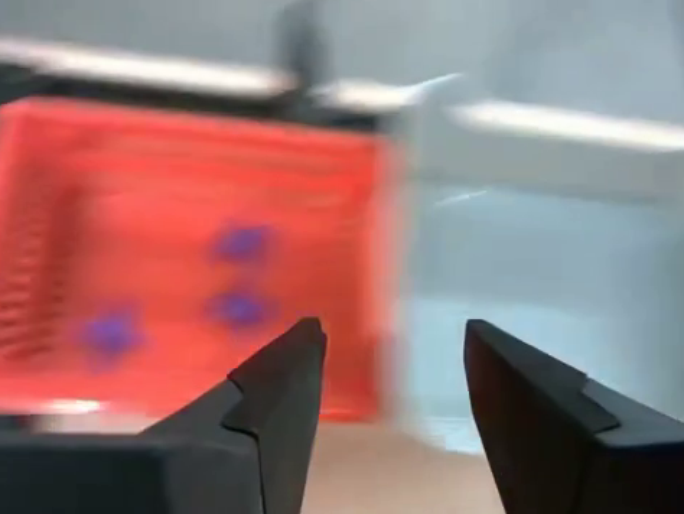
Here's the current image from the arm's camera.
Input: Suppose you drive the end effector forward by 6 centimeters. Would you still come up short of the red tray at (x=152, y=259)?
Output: Yes.
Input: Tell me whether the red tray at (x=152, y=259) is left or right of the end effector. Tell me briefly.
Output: Relative to my fingers, the red tray at (x=152, y=259) is on my left.
